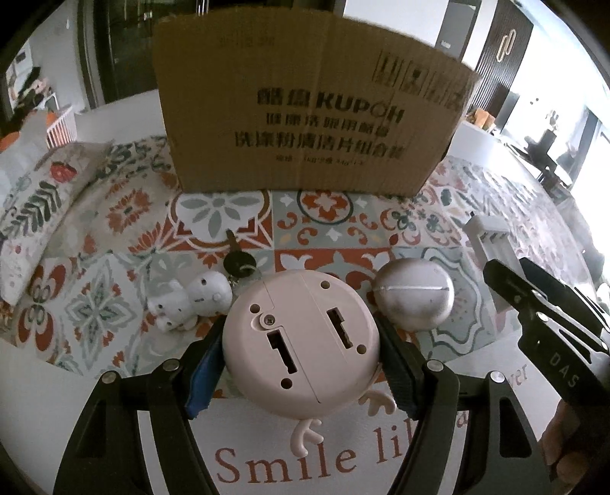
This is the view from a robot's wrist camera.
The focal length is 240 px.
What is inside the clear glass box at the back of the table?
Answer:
The box at the back is brown cardboard, not clear glass, so its contents can't be seen.
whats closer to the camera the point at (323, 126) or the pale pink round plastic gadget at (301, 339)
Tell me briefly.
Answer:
Looks like the pale pink round plastic gadget at (301, 339).
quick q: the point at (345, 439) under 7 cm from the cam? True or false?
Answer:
false
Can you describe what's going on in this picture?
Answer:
A black gripper reaches over a table covered with a colourful, tile-patterned cloth, with a few small items laid out on it. A large printed carton stands behind them, a floral cushion or bag lies to the left, and part of a room is visible in the background.
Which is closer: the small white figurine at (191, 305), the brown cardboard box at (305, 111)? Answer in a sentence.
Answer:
The nearer one is the small white figurine.
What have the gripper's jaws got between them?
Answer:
They are on either side of a round, pale pink plastic object with slots and small holes in it, and appear to be gripping it.
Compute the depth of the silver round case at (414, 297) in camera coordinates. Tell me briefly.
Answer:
Roughly 12.8 cm.
